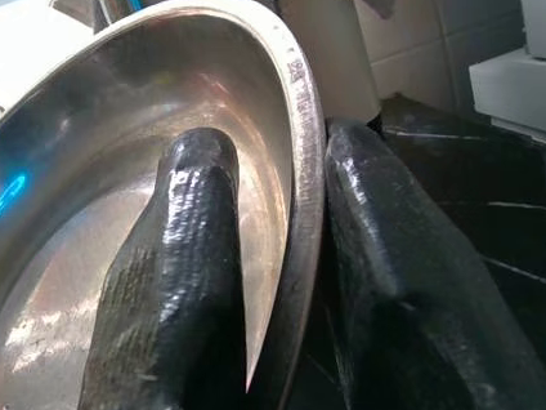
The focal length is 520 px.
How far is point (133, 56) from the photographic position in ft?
0.604

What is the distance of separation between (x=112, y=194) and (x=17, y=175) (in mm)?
53

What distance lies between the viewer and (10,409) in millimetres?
170

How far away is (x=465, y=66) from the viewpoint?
0.576 m

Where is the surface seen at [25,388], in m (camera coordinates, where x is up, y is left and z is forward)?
(-0.061, 0.083, 0.171)

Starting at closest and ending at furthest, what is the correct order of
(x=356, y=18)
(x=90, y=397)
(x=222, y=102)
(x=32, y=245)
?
(x=90, y=397) < (x=222, y=102) < (x=32, y=245) < (x=356, y=18)

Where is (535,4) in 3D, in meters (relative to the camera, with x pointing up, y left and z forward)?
(0.155, -0.202, 0.402)

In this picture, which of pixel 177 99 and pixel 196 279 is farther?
pixel 177 99

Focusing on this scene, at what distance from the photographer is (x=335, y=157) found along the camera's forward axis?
8.1cm

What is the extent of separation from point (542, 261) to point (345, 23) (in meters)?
0.232

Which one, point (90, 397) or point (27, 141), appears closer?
point (90, 397)

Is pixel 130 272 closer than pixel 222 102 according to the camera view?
Yes

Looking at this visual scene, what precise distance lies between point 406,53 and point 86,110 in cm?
43.9

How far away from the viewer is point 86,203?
20.6 centimetres

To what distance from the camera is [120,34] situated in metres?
0.180

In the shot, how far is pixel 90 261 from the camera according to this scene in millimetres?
187

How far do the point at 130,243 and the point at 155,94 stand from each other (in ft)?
0.437

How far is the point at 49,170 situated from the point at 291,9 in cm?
23.6

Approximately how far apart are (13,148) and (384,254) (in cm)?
20.0

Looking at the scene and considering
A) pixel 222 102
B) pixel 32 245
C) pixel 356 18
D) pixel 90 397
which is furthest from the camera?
pixel 356 18

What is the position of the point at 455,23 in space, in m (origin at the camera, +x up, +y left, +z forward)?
(0.197, -0.198, 0.561)

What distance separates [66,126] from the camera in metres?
0.211

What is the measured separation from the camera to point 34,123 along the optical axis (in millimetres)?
211
